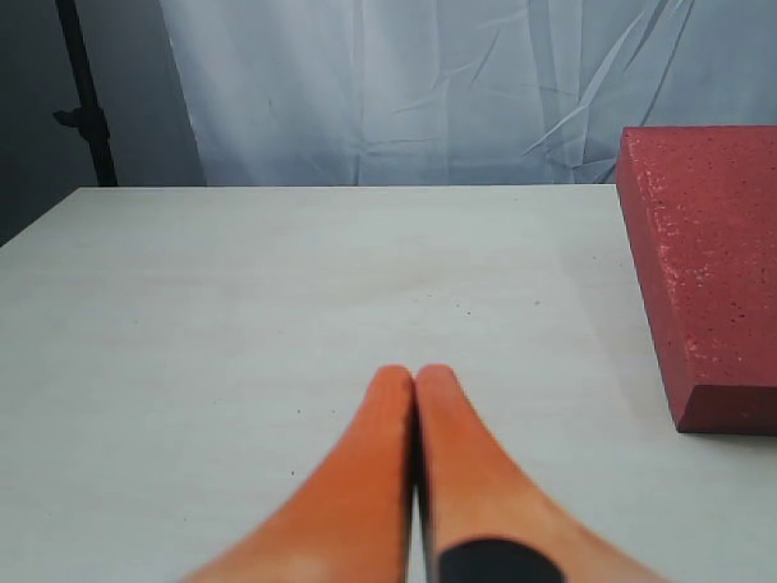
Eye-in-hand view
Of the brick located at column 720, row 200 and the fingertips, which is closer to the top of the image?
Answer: the brick located at column 720, row 200
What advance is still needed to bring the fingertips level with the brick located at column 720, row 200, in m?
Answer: 0.318 m
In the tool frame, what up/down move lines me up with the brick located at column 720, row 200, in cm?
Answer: down by 5.0 cm
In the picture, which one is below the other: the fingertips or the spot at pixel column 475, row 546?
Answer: the spot at pixel column 475, row 546
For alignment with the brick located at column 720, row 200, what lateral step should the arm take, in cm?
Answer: right by 21.2 cm
